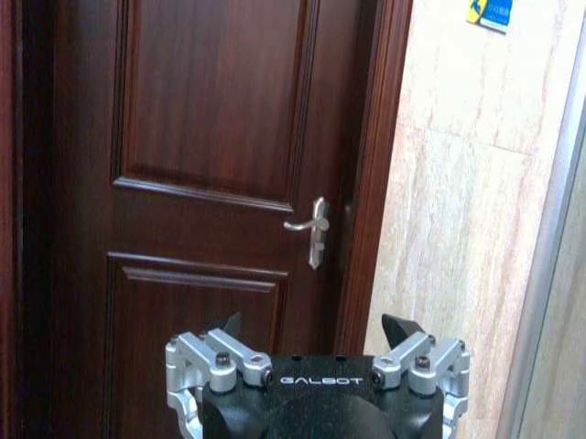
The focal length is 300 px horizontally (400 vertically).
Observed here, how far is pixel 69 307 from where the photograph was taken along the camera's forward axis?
0.701m

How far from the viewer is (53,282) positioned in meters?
0.683

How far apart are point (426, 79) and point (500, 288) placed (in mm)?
492

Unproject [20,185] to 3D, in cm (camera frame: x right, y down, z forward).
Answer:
(-53.6, -5.7, 56.9)

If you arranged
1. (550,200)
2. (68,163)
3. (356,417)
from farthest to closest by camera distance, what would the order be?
(550,200), (68,163), (356,417)

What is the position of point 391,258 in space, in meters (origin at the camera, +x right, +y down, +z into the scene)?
(0.236, 0.064, 0.752)

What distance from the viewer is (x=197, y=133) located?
2.345ft

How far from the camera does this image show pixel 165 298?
2.438 feet

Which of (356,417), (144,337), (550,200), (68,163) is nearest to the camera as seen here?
(356,417)

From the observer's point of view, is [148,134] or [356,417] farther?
[148,134]

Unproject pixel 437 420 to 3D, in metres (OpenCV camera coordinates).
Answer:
(0.053, 0.057, 0.114)

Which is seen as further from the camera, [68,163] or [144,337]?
[144,337]

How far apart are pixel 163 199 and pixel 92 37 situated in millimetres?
301

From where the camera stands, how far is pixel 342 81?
769 mm

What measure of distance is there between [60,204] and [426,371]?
0.810m

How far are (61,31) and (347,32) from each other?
0.645 m

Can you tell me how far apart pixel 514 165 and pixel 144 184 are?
3.124ft

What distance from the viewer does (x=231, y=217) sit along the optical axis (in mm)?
752

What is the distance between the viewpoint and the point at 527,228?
32.65 inches

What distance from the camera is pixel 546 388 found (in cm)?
82.5

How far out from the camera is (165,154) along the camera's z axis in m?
0.705

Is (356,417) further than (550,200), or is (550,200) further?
(550,200)

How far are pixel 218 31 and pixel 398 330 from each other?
2.302 ft
